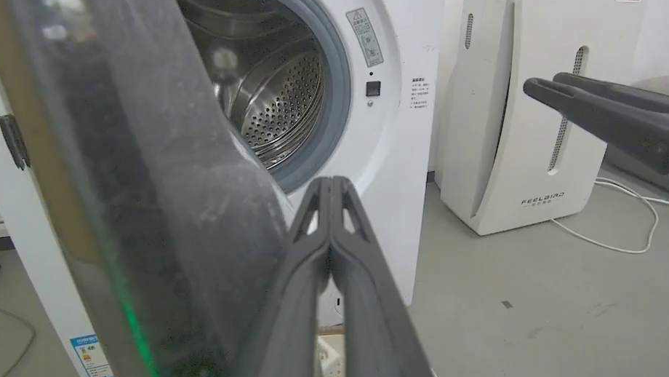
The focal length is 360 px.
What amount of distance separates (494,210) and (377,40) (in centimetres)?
64.2

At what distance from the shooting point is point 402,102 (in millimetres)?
524

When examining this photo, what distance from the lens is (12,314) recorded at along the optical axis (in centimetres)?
78.6

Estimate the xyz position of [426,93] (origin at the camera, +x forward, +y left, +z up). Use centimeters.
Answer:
(52.7, -13.8, 14.3)

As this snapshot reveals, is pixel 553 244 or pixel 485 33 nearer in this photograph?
pixel 485 33

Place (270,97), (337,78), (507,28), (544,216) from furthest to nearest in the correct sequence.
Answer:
(544,216) > (270,97) > (507,28) > (337,78)

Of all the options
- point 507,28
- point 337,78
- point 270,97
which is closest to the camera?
point 337,78

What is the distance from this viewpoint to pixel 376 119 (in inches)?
21.50

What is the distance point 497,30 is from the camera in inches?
29.52

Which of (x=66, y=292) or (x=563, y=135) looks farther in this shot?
(x=563, y=135)

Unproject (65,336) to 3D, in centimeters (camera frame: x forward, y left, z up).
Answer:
(54.8, 41.3, -22.8)

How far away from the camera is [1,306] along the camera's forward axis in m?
0.807

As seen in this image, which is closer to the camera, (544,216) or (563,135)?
(563,135)

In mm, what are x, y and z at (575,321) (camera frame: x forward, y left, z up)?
(740, -502, -278)

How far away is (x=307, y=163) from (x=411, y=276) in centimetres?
32.8

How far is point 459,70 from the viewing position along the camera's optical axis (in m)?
0.909

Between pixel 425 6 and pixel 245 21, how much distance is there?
1.475ft

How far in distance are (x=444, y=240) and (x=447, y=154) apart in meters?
0.258

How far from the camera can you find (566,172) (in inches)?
37.13

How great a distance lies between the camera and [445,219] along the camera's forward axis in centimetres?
106.9

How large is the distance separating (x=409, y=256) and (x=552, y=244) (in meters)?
0.523

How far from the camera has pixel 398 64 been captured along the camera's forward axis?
19.61 inches

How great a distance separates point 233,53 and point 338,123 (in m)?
0.414
